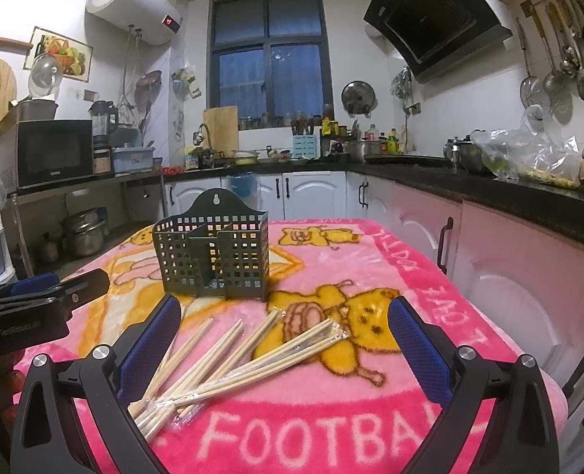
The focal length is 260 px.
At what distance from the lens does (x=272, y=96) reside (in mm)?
2051

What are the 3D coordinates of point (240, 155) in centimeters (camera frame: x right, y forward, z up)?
(-39.0, 184.4, 62.2)

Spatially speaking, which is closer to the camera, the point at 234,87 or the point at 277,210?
the point at 277,210

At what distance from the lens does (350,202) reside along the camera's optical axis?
151.2 centimetres

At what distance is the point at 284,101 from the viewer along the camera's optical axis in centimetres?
205.6

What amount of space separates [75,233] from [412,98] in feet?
7.462

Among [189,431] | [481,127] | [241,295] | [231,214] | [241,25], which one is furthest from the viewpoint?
[241,25]

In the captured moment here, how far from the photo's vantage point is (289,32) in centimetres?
186.4

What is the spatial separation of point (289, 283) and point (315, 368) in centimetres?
19.3

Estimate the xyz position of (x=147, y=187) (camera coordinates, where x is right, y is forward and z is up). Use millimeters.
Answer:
(-1037, 1592, 349)

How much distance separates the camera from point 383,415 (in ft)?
0.549

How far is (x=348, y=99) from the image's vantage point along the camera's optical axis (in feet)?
6.213

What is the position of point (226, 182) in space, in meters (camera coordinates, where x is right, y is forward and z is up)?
(-0.427, 1.600, 0.358)

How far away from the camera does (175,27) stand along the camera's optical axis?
4.520 ft

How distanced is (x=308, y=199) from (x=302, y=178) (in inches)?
5.41

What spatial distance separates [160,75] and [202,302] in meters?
2.097

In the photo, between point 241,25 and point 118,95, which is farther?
point 241,25

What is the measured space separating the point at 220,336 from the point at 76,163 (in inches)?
40.59

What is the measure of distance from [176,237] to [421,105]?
176.1 cm

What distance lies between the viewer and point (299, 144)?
2.024 m

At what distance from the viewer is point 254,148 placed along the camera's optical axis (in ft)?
6.724

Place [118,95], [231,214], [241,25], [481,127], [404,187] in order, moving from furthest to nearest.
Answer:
[241,25]
[118,95]
[481,127]
[404,187]
[231,214]

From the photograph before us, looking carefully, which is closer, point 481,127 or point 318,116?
point 481,127
